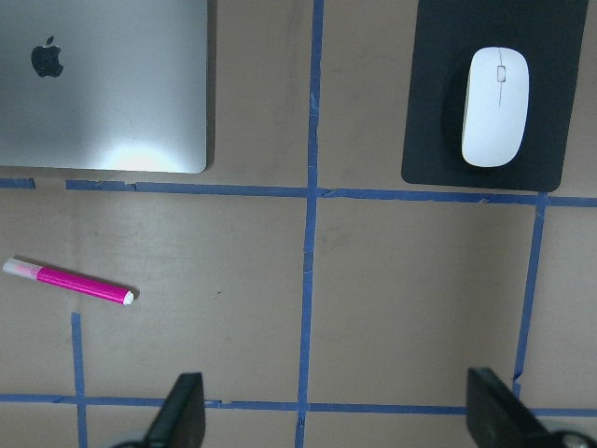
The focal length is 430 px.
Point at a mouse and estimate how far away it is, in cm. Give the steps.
Pixel: (496, 106)
Opposite edges: (490, 167), (502, 47)
Apparent size = √((502 − 490)² + (167 − 47)²) = 121 px
Real size ≈ 11.3 cm
Distance = focal length × real size ÷ apparent size = 430 × 11.3 ÷ 121 = 40.2 cm
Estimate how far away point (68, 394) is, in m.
0.48
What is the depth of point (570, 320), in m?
0.47
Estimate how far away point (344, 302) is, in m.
0.46
